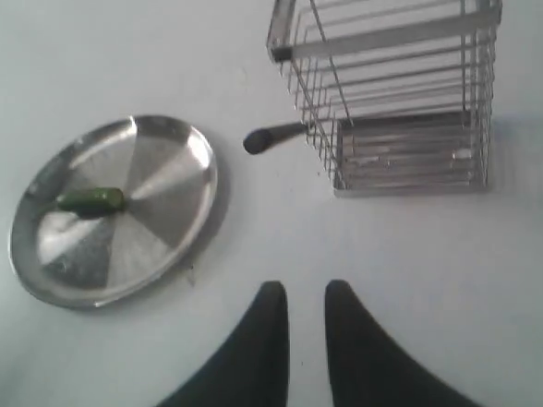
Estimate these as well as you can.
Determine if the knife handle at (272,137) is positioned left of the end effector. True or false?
true
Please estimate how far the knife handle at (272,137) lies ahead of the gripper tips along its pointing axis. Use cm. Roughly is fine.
45 centimeters
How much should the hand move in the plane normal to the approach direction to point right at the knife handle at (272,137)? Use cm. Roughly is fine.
2 centimeters left; 5 centimeters down
